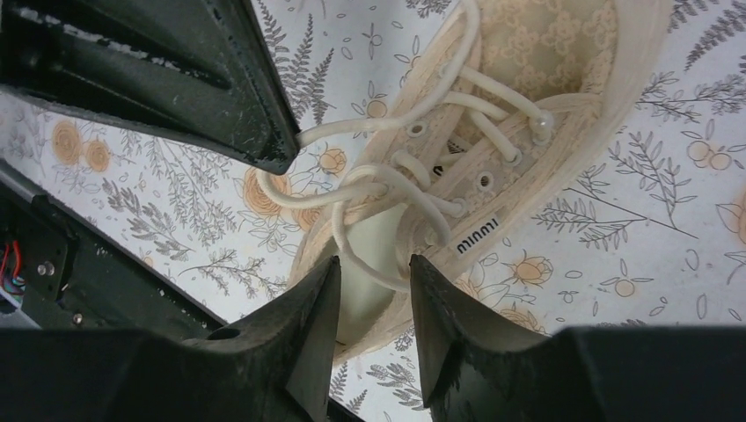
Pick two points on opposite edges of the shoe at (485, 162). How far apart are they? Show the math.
Actual span ≈ 8.8 cm
Edge pixels: (408, 74), (532, 214)
Span in pixels = √((532 − 408)² + (214 − 74)²) = 187 px
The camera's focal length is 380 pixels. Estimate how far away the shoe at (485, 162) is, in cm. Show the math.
Depth = focal length × actual span / span in pixels = 380 × 8.8 / 187 = 17.9 cm
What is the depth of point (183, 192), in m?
0.30
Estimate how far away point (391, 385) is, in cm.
25.8
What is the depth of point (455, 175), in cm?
15.9
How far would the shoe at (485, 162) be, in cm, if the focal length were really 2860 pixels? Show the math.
Depth = focal length × actual span / span in pixels = 2860 × 8.8 / 187 = 134.6 cm
